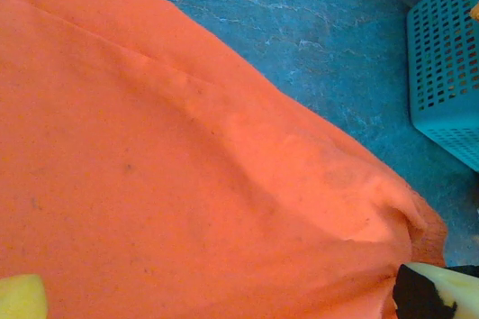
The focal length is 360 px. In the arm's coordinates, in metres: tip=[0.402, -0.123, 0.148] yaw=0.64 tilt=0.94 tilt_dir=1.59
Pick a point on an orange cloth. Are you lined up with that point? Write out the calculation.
Orange cloth: pixel (198, 222)
Going straight down, the gripper lands at: (76, 264)
Offset right in the image: about 0.074 m
Offset up in the image: about 0.025 m
Image right, in the arm's axes = (cos(yaw), sin(yaw)) = (cos(0.64), sin(0.64)) = (0.802, 0.597)
Image up, in the arm's axes = (-sin(yaw), cos(yaw)) = (-0.597, 0.802)
Move = offset right * image right + offset up * image up = 0.074 * (0.802, 0.597) + 0.025 * (-0.597, 0.802) = (0.044, 0.064) m
Target = tip + move = (0.402, -0.123) + (0.044, 0.064) = (0.446, -0.059) m
Distance to move = sqrt(0.044^2 + 0.064^2) = 0.078 m
Lined up (within 0.02 m)? 0.078 >= 0.02, so no
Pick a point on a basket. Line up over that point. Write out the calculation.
Basket: pixel (455, 104)
Going straight down, the gripper lands at: (76, 264)
Offset right in the image: about 0.403 m
Offset up in the image: about 0.169 m
Image right, in the arm's axes = (cos(yaw), sin(yaw)) = (cos(0.64), sin(0.64)) = (0.802, 0.597)
Image up, in the arm's axes = (-sin(yaw), cos(yaw)) = (-0.597, 0.802)
Move = offset right * image right + offset up * image up = 0.403 * (0.802, 0.597) + 0.169 * (-0.597, 0.802) = (0.222, 0.376) m
Target = tip + move = (0.402, -0.123) + (0.222, 0.376) = (0.624, 0.253) m
Distance to move = sqrt(0.222^2 + 0.376^2) = 0.437 m
Already lined up (within 0.02 m)? 0.437 >= 0.02, so no
